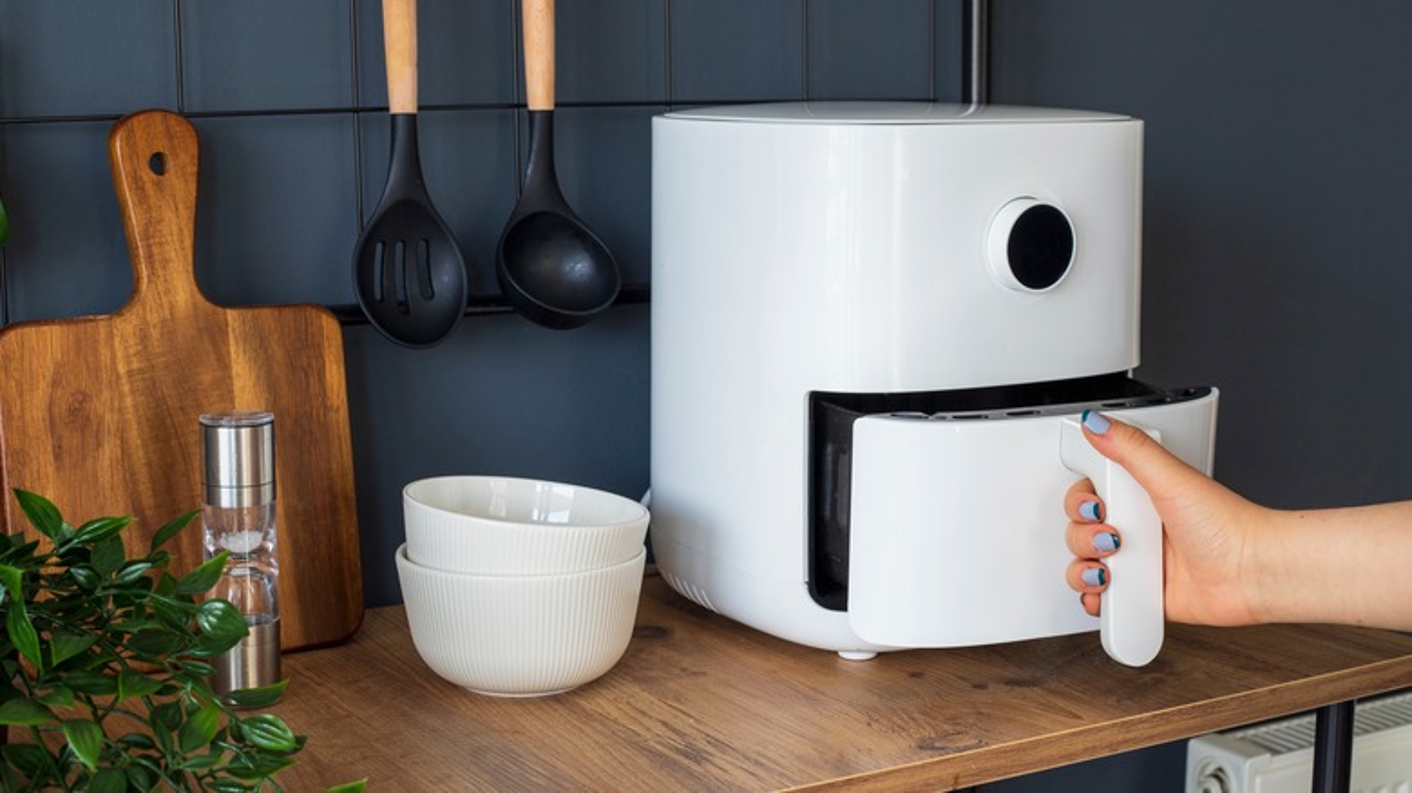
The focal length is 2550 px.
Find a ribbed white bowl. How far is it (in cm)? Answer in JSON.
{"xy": [518, 525], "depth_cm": 128.8}
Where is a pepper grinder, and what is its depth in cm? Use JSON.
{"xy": [245, 538], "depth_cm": 131.1}
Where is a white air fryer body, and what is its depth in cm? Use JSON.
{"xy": [891, 359], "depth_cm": 131.5}
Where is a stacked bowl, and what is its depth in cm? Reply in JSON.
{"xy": [520, 580], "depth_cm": 129.0}
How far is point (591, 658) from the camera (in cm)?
131.9
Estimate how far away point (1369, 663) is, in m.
1.380
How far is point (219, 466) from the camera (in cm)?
129.9
